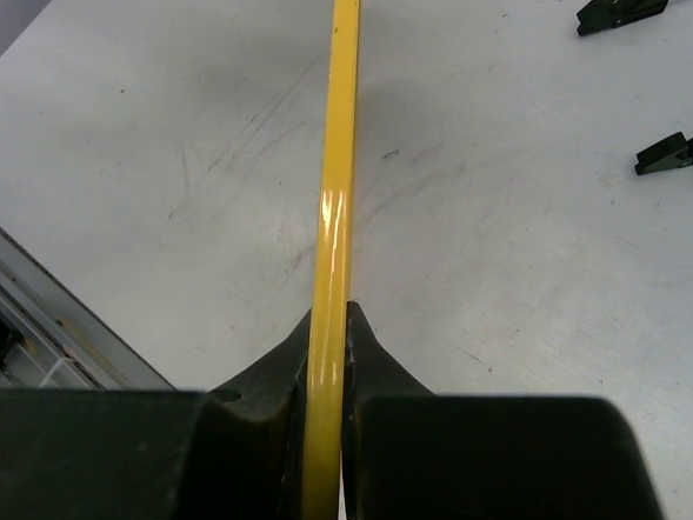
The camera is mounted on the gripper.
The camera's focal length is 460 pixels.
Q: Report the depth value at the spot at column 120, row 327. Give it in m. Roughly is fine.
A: 0.43
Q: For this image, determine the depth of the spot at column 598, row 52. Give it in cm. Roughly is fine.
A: 39
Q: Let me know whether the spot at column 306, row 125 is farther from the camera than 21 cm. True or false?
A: true
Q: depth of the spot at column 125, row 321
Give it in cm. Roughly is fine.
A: 44
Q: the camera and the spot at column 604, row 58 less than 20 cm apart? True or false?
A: false
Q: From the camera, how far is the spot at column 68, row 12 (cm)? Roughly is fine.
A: 64
